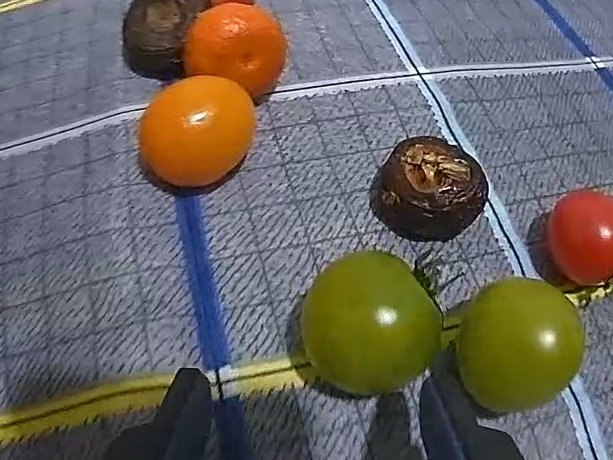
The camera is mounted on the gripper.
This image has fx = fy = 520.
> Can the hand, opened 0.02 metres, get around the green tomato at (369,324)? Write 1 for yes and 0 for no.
0
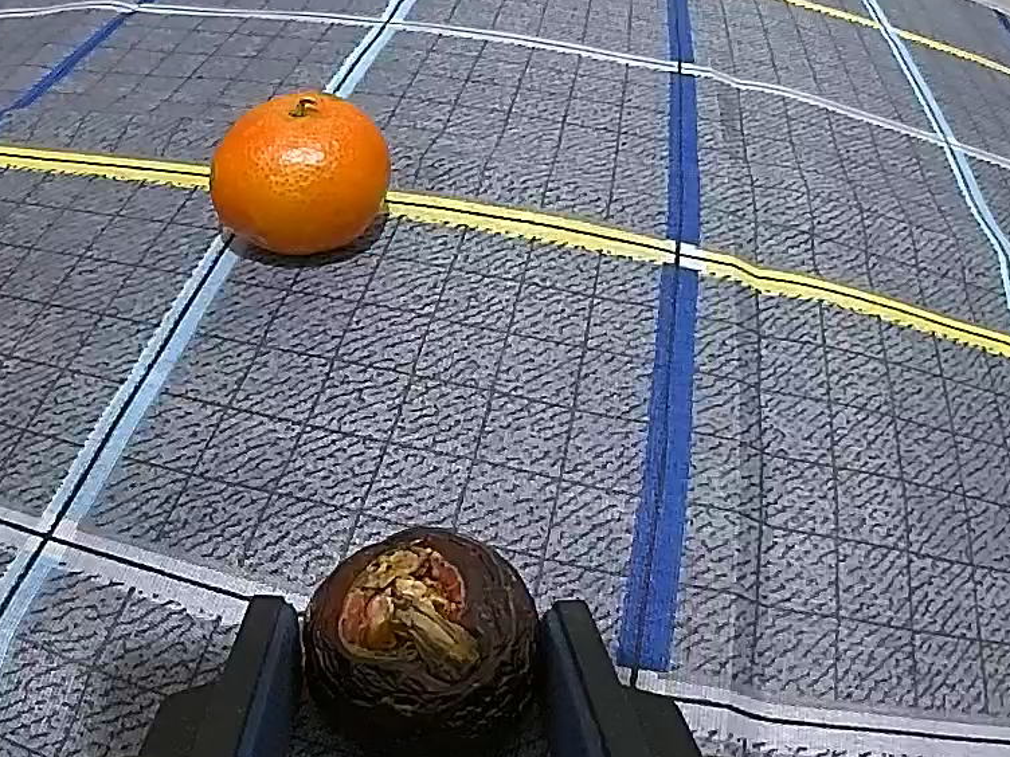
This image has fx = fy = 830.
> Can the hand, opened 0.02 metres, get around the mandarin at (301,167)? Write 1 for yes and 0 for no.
0
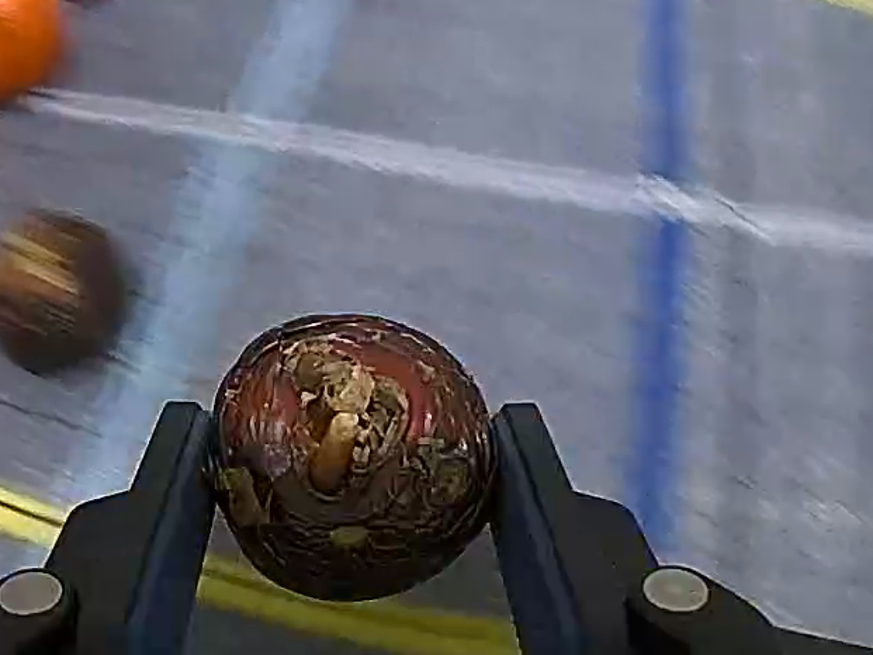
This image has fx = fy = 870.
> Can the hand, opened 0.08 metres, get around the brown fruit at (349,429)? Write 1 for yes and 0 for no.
1
